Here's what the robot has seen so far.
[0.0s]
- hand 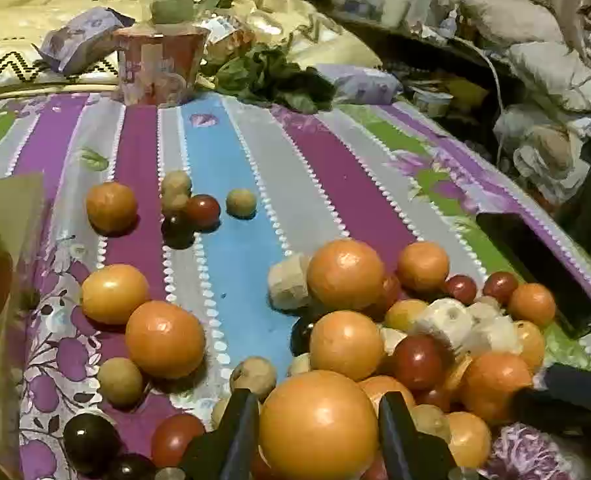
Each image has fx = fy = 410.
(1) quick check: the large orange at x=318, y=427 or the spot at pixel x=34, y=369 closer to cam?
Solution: That would be the large orange at x=318, y=427.
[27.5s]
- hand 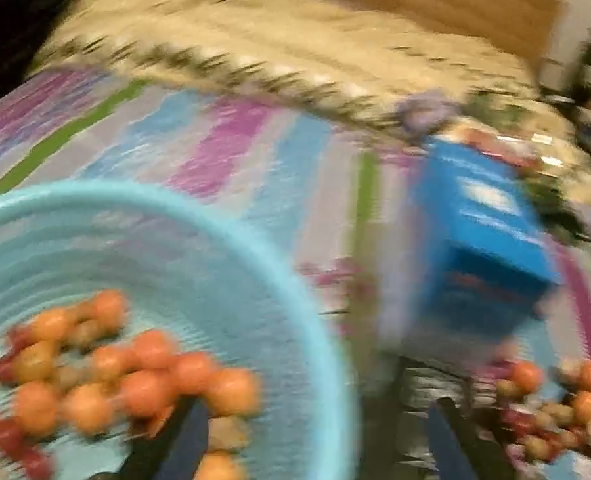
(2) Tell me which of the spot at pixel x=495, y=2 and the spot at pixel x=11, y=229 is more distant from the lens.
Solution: The more distant is the spot at pixel x=495, y=2.
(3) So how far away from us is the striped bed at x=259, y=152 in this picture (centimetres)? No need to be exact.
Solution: Roughly 61 cm.
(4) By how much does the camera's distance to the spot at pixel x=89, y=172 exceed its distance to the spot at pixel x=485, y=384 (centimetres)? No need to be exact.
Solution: That's about 11 cm.
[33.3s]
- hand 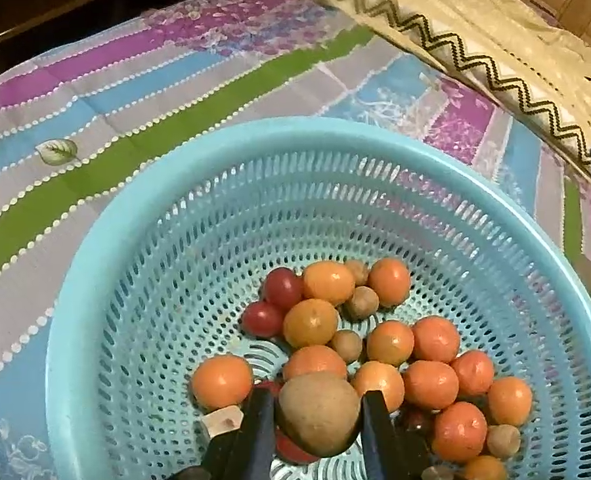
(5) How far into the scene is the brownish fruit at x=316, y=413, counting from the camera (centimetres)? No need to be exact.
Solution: Roughly 10 cm from the viewpoint.
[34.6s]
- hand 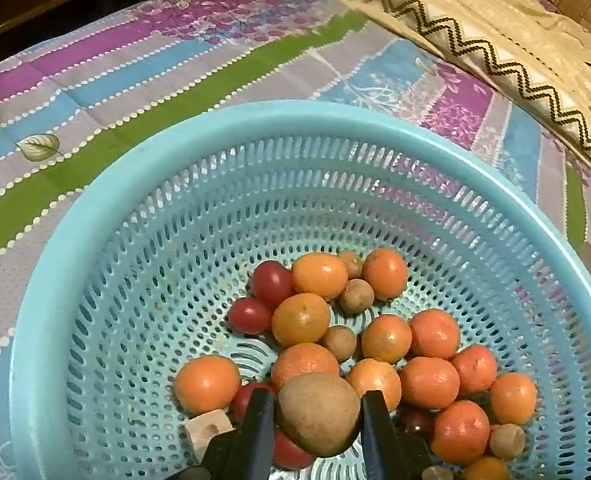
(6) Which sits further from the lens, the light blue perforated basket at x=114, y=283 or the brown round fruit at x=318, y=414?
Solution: The light blue perforated basket.
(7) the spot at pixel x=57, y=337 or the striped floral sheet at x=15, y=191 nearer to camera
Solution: I'd say the spot at pixel x=57, y=337.
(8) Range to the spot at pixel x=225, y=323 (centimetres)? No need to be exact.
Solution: Depth: 26 cm.
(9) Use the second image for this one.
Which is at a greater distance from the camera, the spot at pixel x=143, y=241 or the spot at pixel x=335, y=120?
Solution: It would be the spot at pixel x=335, y=120.
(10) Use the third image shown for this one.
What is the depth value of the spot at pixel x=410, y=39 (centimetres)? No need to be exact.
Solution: Roughly 70 cm from the viewpoint.
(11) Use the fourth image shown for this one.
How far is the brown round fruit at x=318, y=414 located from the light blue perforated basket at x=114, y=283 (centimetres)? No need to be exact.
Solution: Roughly 13 cm in a straight line.
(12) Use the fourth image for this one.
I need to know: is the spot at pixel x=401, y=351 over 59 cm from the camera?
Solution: no
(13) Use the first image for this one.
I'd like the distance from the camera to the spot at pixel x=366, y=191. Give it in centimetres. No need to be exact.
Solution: Estimated at 39 cm.
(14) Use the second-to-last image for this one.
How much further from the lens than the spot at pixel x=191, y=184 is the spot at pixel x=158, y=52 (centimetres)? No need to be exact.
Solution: About 26 cm.
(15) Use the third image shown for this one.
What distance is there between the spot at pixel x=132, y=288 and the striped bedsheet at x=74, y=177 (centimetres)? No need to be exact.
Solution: Around 18 cm.
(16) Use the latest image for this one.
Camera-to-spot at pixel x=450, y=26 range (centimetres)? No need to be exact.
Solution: Roughly 64 cm from the viewpoint.
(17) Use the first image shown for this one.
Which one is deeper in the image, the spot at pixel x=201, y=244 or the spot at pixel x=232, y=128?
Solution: Farther: the spot at pixel x=232, y=128
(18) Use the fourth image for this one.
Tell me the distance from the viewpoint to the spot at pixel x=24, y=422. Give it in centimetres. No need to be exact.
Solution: 11 cm.
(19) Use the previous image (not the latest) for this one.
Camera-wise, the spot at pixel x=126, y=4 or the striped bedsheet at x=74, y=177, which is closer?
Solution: The nearer one is the striped bedsheet at x=74, y=177.
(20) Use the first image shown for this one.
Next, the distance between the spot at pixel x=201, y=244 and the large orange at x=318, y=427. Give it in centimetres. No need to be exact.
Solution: Straight line: 22 cm.
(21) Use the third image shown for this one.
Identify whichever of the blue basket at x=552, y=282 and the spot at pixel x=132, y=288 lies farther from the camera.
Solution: The blue basket at x=552, y=282 is the farther one.
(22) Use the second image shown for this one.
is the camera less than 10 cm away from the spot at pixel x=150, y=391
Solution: no
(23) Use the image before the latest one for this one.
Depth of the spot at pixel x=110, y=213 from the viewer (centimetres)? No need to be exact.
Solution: 18 cm or so.
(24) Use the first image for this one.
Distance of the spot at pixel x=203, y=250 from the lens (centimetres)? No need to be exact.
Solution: I'd estimate 29 cm.
